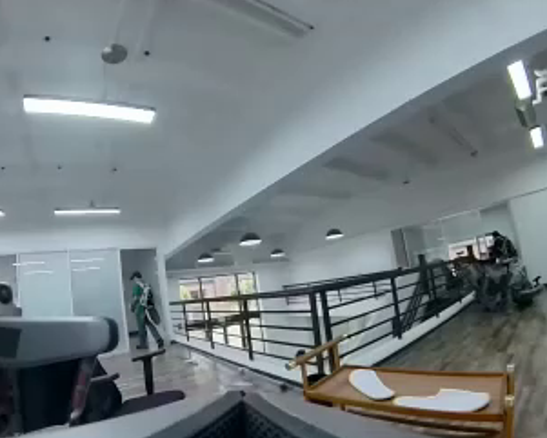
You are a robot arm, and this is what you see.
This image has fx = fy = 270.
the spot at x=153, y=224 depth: 603.6 centimetres
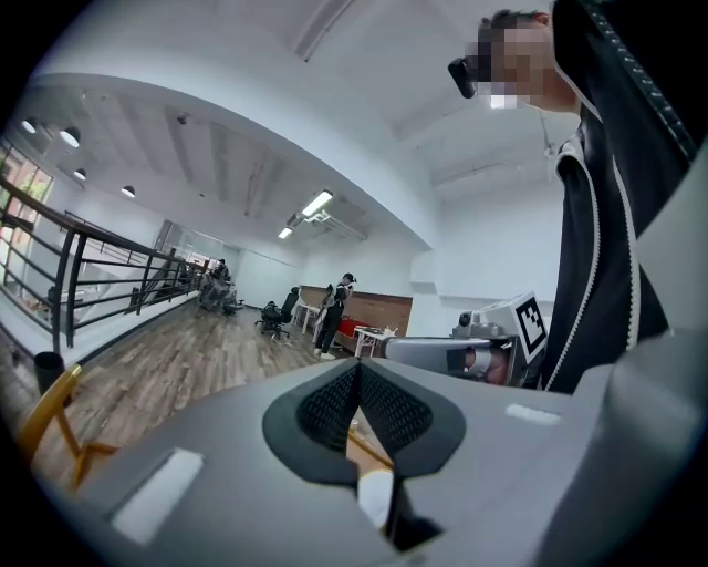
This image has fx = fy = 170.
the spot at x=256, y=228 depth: 525.1 centimetres
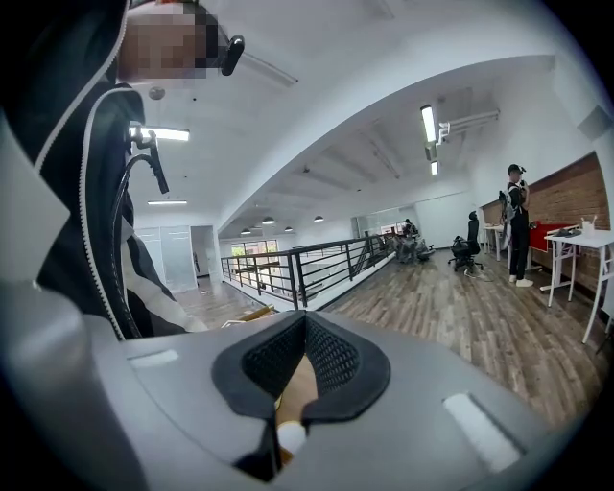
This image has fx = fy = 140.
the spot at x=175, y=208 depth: 408.5 centimetres
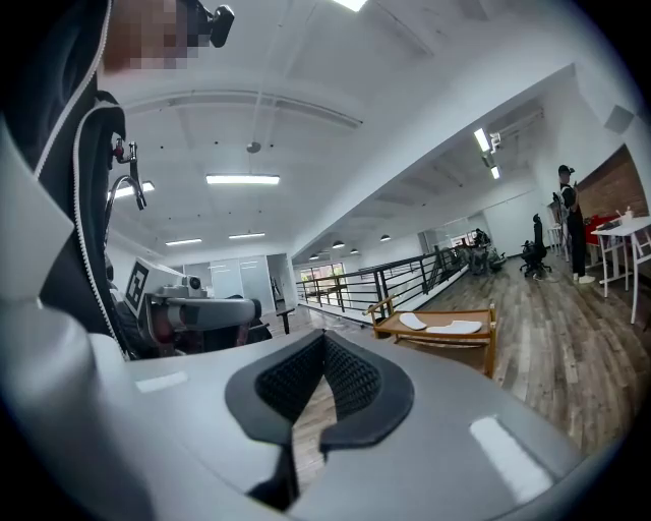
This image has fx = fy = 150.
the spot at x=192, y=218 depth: 413.3 centimetres
